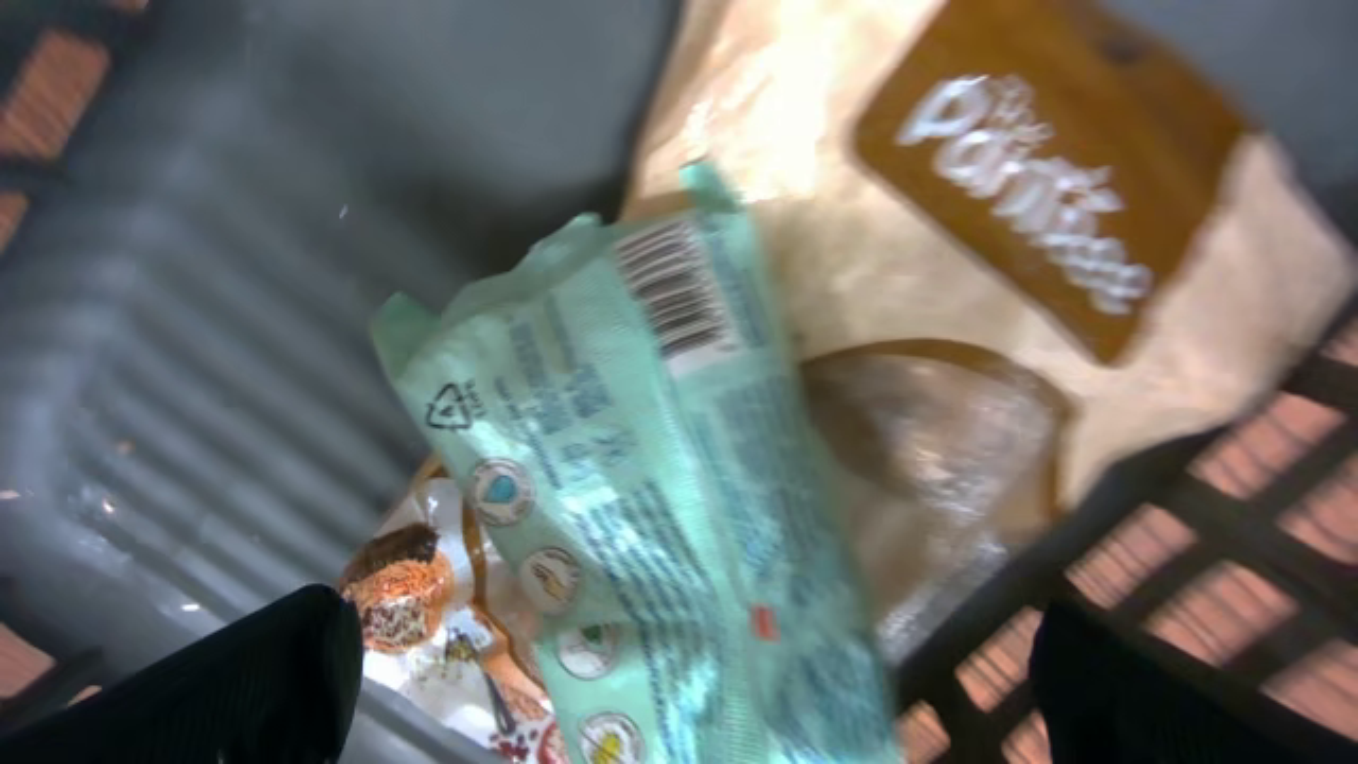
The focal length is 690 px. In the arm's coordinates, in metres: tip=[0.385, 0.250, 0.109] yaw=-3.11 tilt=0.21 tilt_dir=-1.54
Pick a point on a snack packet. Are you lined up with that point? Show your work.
Snack packet: at (597, 380)
Going straight down, the gripper lands at: (675, 549)
Error right in the picture ~ -0.013 m
Error up in the picture ~ 0.027 m
Picture right, in the arm's axes = (cos(yaw), sin(yaw)) = (cos(-3.11), sin(-3.11)) = (-1.000, -0.032)
Picture up, in the arm's axes = (-sin(yaw), cos(yaw)) = (0.032, -1.000)
Move = error right * picture right + error up * picture up = -0.013 * (-1.000, -0.032) + 0.027 * (0.032, -1.000) = (0.014, -0.027) m
Target = tip + move = (0.385, 0.250) + (0.014, -0.027) = (0.399, 0.223) m
Length of the move = sqrt(0.014**2 + (-0.027)**2) = 0.030 m
Lined up (within 0.02 m)? 0.030 >= 0.02, so no
